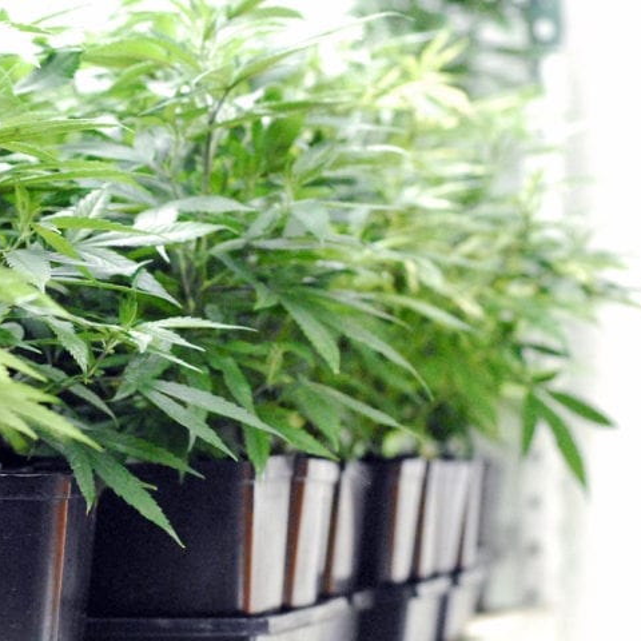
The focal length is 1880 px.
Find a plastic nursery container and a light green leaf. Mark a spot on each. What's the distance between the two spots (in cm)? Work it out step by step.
Plastic nursery container: pixel (208, 536), depth ≈ 149.6 cm
Light green leaf: pixel (212, 403), depth ≈ 128.4 cm
Offset in the image plane ≈ 11.5 cm
Depth offset = 149.6 - 128.4 = 21.2 cm
Distance = √(offset in the image plane² + depth offset²) = √(11.5² + 21.2²) = 24.1 cm
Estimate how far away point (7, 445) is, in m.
1.402
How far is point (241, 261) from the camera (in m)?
1.536
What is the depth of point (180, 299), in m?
1.539
